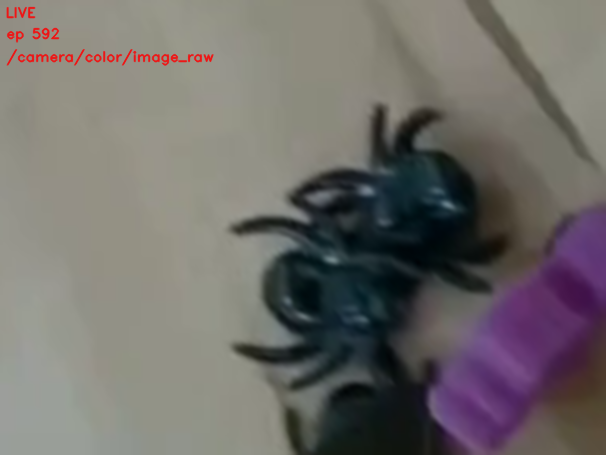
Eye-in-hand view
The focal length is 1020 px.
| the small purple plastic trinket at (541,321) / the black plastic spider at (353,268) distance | 29 millimeters. |
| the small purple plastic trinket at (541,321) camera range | 121 millimeters. |
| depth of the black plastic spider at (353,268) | 139 millimeters. |
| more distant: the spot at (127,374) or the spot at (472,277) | The spot at (127,374). |
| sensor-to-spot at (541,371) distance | 122 millimeters. |
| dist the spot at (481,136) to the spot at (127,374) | 66 millimeters. |
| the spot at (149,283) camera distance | 159 millimeters. |
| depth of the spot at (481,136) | 137 millimeters. |
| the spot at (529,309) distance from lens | 122 millimeters. |
